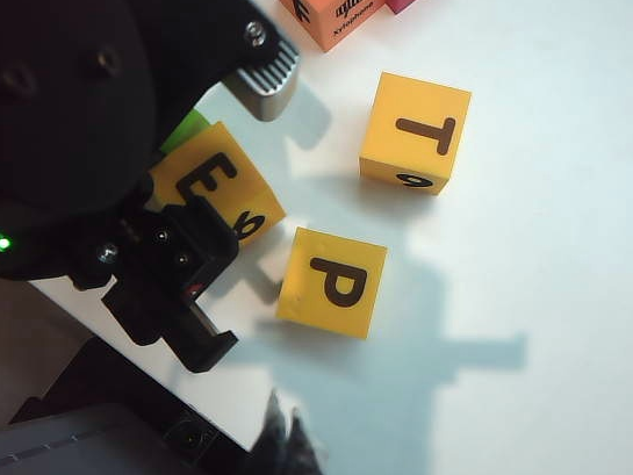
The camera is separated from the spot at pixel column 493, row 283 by 32.1 cm.
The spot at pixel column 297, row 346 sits 32.8 cm from the camera.
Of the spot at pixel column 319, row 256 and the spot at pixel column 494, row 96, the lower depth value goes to the spot at pixel column 319, row 256.
